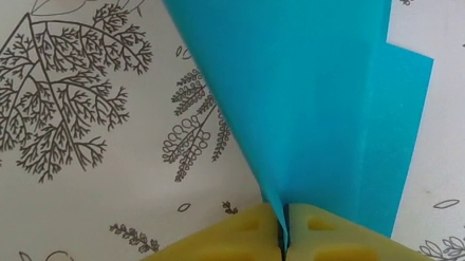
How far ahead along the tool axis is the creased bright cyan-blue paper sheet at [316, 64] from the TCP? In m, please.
0.018 m
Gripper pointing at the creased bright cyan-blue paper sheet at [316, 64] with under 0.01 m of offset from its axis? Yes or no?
no
